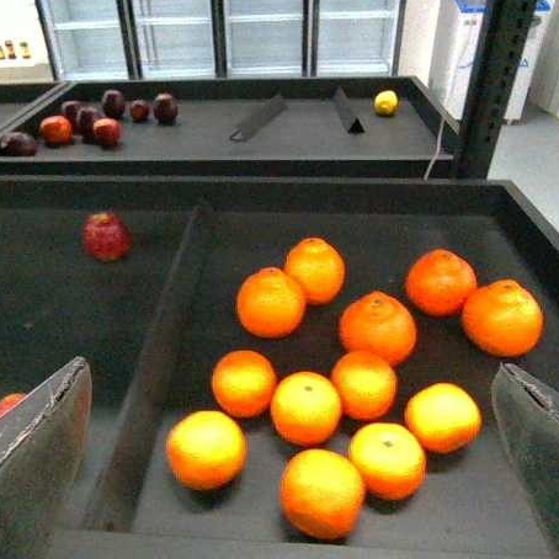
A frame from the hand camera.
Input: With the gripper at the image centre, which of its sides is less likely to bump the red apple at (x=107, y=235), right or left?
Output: right
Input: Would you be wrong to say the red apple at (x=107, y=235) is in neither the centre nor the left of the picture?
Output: yes
